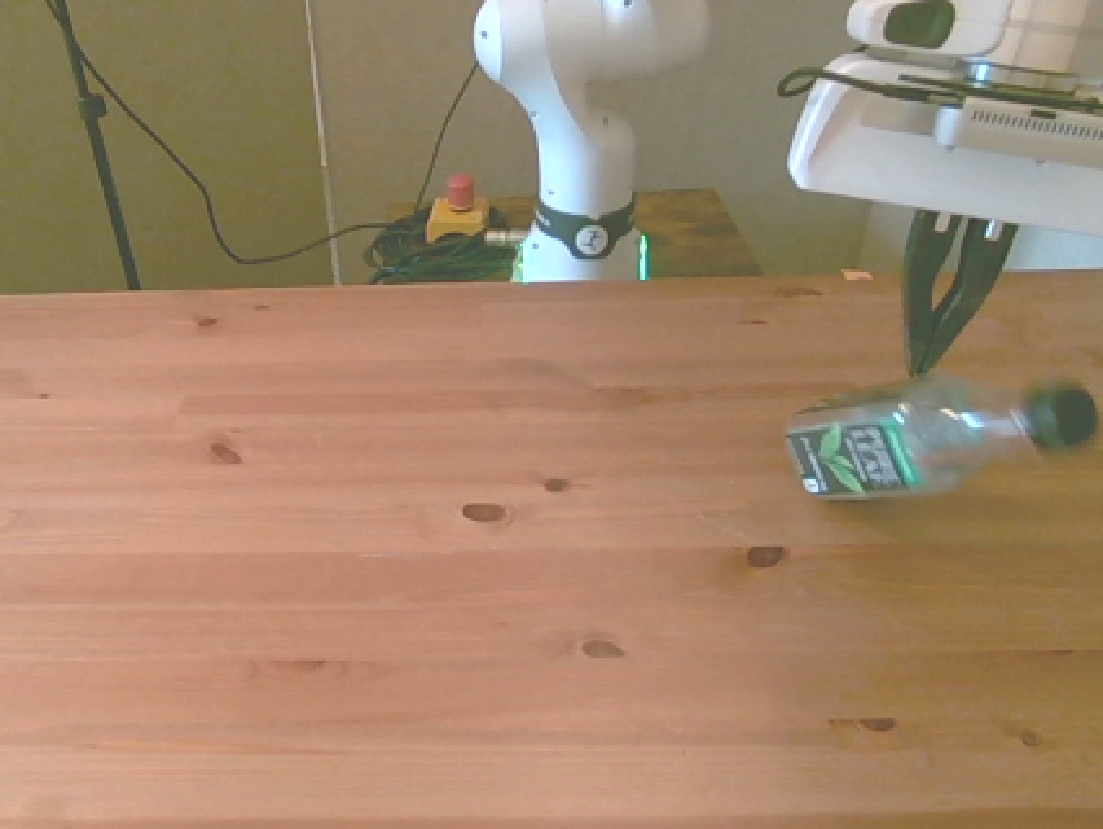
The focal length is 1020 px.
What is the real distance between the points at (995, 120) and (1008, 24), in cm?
5.5
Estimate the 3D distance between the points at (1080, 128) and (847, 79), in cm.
11.8
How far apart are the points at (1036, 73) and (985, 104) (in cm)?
2.9
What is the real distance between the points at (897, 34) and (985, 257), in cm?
13.5
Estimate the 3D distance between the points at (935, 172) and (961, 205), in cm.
2.4
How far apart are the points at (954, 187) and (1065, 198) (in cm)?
5.4
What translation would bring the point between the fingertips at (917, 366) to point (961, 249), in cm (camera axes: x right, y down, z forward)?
0.9, -6.5, -3.3
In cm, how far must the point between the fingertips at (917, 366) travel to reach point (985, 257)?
7.4
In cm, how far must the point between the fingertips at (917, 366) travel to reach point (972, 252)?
7.5
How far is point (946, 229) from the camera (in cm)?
55.7
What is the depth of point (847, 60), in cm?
53.0
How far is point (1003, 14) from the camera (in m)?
0.49
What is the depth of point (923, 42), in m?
0.51
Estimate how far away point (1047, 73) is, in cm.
50.2
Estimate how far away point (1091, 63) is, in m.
0.49
